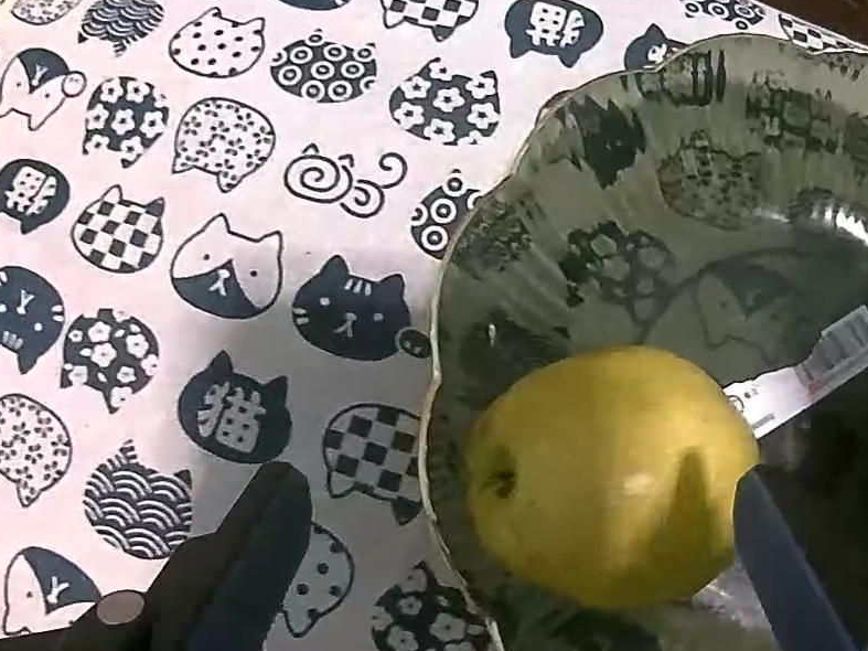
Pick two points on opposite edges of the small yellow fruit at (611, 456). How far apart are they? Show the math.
Physical span ≈ 6.2 cm
Edges: (573, 600), (641, 347)
Apparent span = √((641 − 573)² + (600 − 347)²) = 262 px
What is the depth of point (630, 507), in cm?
14.0
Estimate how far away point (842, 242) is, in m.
0.240
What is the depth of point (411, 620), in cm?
18.3
